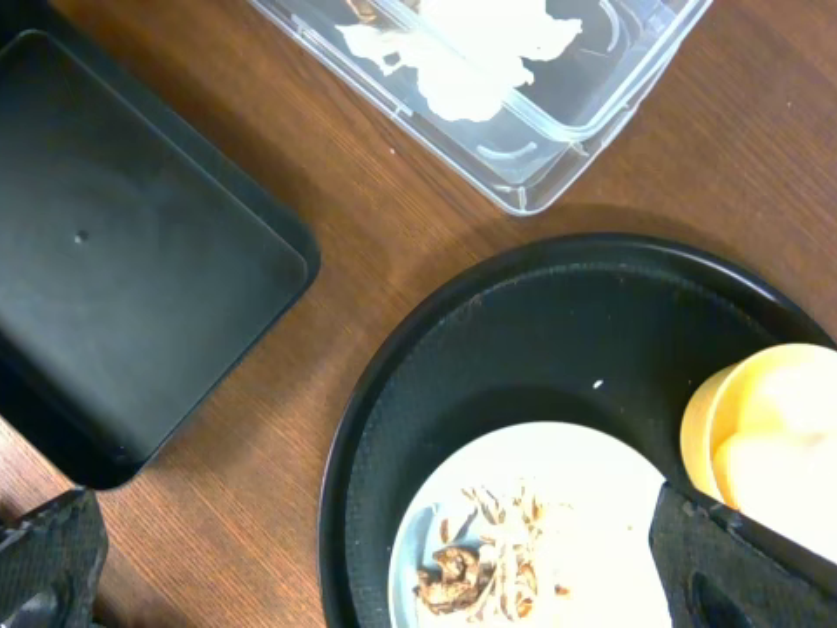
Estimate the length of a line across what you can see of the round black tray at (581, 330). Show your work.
Physical size ≈ 31.4 cm
Opposite edges: (320, 498), (770, 287)
Size in pixels = √((770 − 320)² + (498 − 287)²) = 497 px
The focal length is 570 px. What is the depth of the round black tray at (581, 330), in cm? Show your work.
Depth = focal length × physical size / size in pixels = 570 × 31.4 / 497 = 36.0 cm
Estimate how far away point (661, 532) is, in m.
0.093
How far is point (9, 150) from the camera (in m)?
0.354
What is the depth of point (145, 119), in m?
0.360
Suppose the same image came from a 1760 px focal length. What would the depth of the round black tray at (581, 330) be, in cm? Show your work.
Depth = focal length × physical size / size in pixels = 1760 × 31.4 / 497 = 111.2 cm
